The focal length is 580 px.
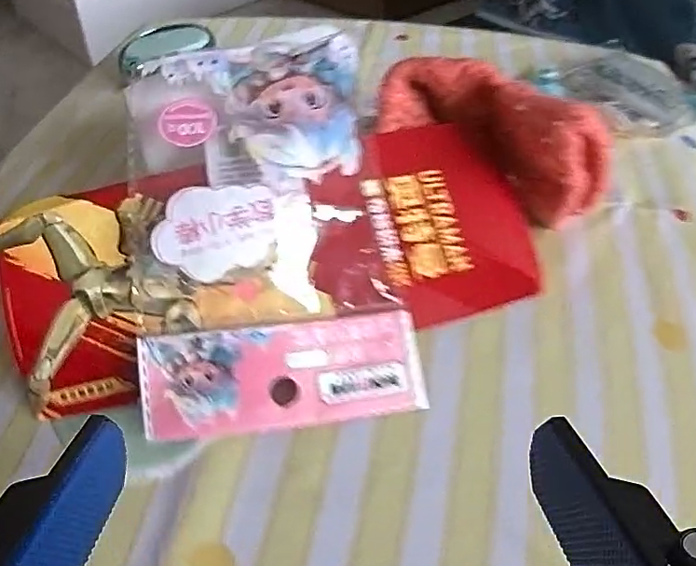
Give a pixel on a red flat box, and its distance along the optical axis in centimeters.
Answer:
(482,247), 21.9 centimeters

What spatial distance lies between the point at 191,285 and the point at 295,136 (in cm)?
6.3

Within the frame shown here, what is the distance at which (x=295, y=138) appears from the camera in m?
0.195

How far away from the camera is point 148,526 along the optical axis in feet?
0.534

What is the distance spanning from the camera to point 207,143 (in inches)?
7.59

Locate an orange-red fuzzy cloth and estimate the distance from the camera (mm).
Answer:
[505,132], 215 mm

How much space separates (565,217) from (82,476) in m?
0.212

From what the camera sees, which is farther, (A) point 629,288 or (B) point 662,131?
(B) point 662,131

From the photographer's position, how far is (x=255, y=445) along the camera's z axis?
0.184 meters

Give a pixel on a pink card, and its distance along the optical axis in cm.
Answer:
[273, 236], 19.0 cm

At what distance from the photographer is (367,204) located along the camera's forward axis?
0.687ft

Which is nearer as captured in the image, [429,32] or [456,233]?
[456,233]

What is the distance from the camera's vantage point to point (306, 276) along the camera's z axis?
0.195 meters

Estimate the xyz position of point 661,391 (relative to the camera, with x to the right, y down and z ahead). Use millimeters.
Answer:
(118, 41, 191)

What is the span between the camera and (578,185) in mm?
211

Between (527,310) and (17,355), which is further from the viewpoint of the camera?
(527,310)

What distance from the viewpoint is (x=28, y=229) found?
0.633 ft

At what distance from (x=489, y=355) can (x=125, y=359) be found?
5.13 inches

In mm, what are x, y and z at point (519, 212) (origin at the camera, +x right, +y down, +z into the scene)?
(71, -29, 229)

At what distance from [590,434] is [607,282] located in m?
0.075
